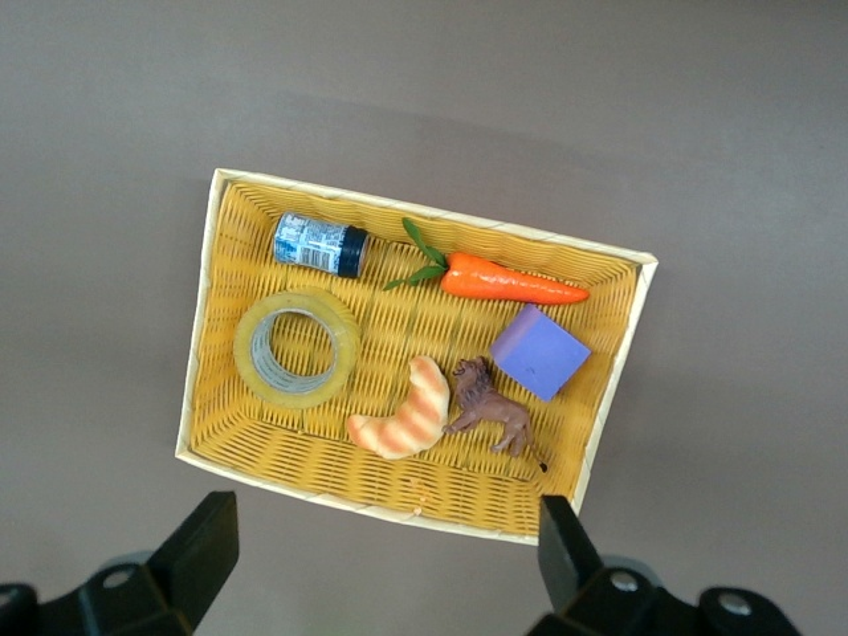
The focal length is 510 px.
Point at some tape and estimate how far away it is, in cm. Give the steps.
Location: (281, 387)
Edge pixels: (233, 349), (358, 349)
Size in pixels = 358 − 233 = 125 px
True size ≈ 11.5 cm
Depth = focal length × true size / size in pixels = 510 × 11.5 / 125 = 46.9 cm
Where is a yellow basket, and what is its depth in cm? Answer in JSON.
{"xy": [464, 489], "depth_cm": 52.1}
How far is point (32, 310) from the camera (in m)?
0.533
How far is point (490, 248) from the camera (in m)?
0.472
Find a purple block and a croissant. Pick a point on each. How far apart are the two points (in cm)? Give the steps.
Purple block: pixel (534, 350), depth ≈ 45.5 cm
Croissant: pixel (404, 433), depth ≈ 50.3 cm
Gap in the image plane ≈ 14.5 cm
Depth gap = 50.3 − 45.5 = 4.8 cm
Straight-line distance = √(gap in the image plane² + depth gap²) = √(14.5² + 4.8²) = 15.3 cm
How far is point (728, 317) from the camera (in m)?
0.513
